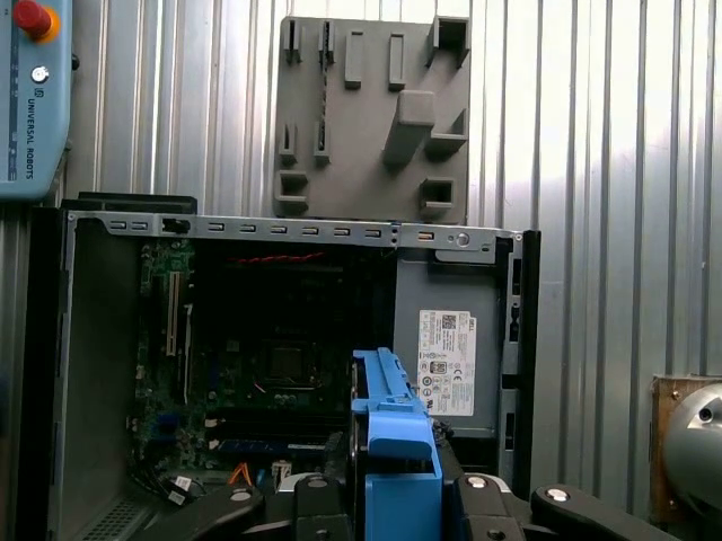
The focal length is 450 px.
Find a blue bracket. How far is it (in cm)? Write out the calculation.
Location: (402, 500)
Edge pixels: (367, 448), (434, 441)
Size in the image = sqrt((434 - 367)^2 + (448 - 441)^2) = 67 px
Real size: about 1.8 cm
Distance from the camera = focal length * real size / size in the image = 450 * 1.8 / 67 = 12.1 cm
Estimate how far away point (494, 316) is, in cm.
33.0
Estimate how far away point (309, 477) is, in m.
0.115
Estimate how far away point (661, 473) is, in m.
0.486
